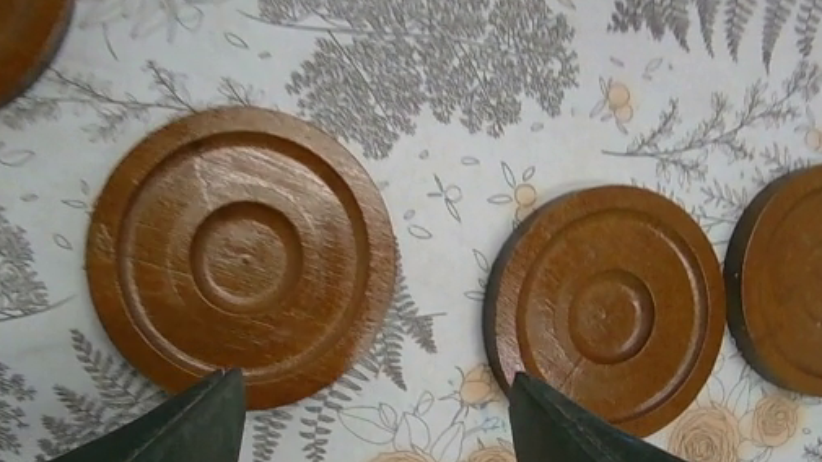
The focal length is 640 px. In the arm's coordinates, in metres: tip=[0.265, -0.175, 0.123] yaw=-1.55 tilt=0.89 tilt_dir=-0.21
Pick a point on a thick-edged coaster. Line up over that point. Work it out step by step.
Thick-edged coaster: at (821, 285)
Spot straight below the gripper: (312, 354)
Gap right in the picture: about 0.238 m
Gap up in the picture: about 0.029 m
Picture right, in the arm's axes = (cos(yaw), sin(yaw)) = (cos(-1.55), sin(-1.55)) = (0.021, -1.000)
Picture up, in the arm's axes = (-sin(yaw), cos(yaw)) = (1.000, 0.021)
Move = gap right * picture right + gap up * picture up = 0.238 * (0.021, -1.000) + 0.029 * (1.000, 0.021) = (0.034, -0.237) m
Goal = tip + move = (0.265, -0.175) + (0.034, -0.237) = (0.299, -0.412) m
Length of the move = sqrt(0.034^2 + (-0.237)^2) = 0.239 m
Already lined up (within 0.02 m)? 0.239 >= 0.02, so no
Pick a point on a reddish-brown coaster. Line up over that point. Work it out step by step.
Reddish-brown coaster: at (241, 241)
Spot straight below the gripper: (312, 354)
Gap right in the picture: about -0.026 m
Gap up in the picture: about 0.042 m
Picture right, in the arm's axes = (cos(yaw), sin(yaw)) = (cos(-1.55), sin(-1.55)) = (0.021, -1.000)
Picture up, in the arm's axes = (-sin(yaw), cos(yaw)) = (1.000, 0.021)
Move = gap right * picture right + gap up * picture up = -0.026 * (0.021, -1.000) + 0.042 * (1.000, 0.021) = (0.041, 0.027) m
Goal = tip + move = (0.265, -0.175) + (0.041, 0.027) = (0.306, -0.148) m
Length of the move = sqrt(0.041^2 + 0.027^2) = 0.049 m
Already lined up (within 0.02 m)? 0.049 >= 0.02, so no
